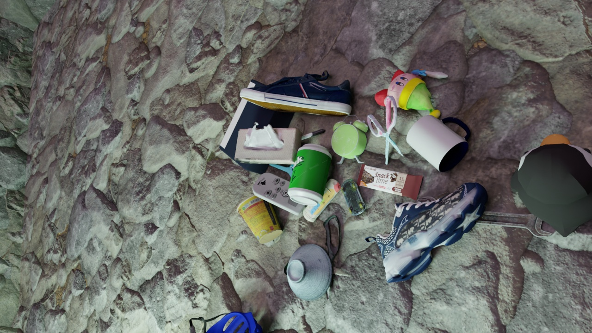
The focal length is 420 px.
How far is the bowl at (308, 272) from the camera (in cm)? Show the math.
Edge pixels: (308, 244), (308, 301)
Real size parallel to the image plane ≈ 13.8 cm
Apparent size = 301 − 244 = 57 px
Distance = focal length × real size ÷ apparent size = 420 × 13.8 ÷ 57 = 101.7 cm
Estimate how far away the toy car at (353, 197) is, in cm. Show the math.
Edge pixels: (346, 179), (360, 214)
Real size parallel to the image plane ≈ 8.8 cm
Apparent size = √((360 − 346)² + (214 − 179)²) = 38 px
Distance = focal length × real size ÷ apparent size = 420 × 8.8 ÷ 38 = 97.3 cm
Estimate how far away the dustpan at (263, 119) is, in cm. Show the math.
Edge pixels: (264, 84), (229, 157)
Real size parallel to the image plane ≈ 23.2 cm
Apparent size = √((264 − 229)² + (157 − 84)²) = 81 px
Distance = focal length × real size ÷ apparent size = 420 × 23.2 ÷ 81 = 120.3 cm
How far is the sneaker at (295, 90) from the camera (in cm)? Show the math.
Edge pixels: (239, 94), (352, 94)
Real size parallel to the image plane ≈ 29.1 cm
Apparent size = 352 − 239 = 113 px
Distance = focal length × real size ÷ apparent size = 420 × 29.1 ÷ 113 = 108.2 cm
